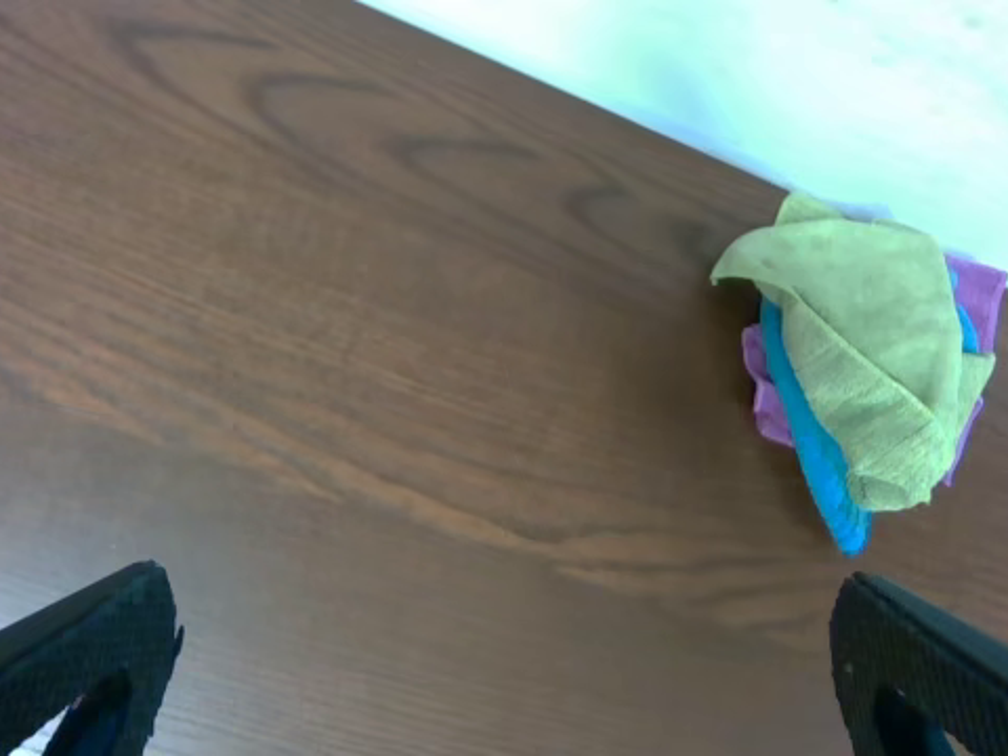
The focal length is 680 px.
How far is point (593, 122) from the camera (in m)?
0.534
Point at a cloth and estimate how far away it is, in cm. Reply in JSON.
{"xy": [853, 280], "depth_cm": 48.0}
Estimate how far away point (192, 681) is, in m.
0.370
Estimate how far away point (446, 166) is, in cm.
49.1
